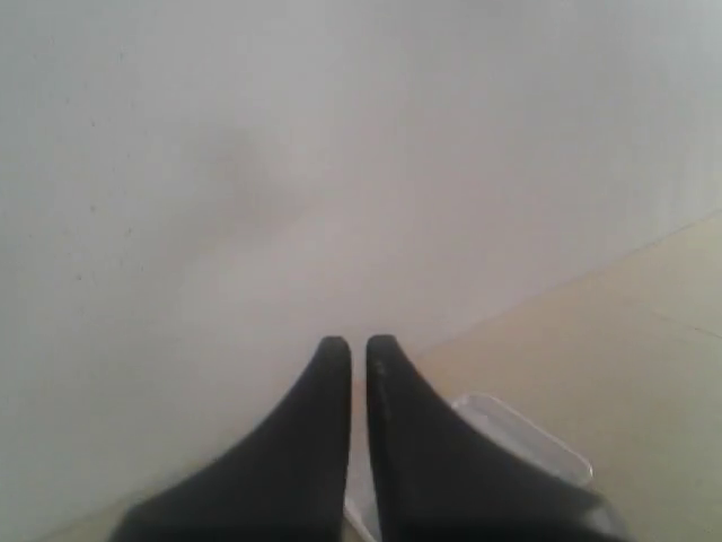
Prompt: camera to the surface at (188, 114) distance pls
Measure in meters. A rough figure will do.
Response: I'd say 0.55 meters.

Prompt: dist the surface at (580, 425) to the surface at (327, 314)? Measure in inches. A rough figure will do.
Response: I'd say 14 inches.

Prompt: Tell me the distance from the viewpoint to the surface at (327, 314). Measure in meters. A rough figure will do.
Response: I'd say 0.76 meters.

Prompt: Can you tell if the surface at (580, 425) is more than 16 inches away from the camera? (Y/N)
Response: Y

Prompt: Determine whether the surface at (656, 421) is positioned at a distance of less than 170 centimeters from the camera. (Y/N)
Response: Y

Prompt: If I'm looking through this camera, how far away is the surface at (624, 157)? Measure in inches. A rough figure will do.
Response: Around 44 inches.

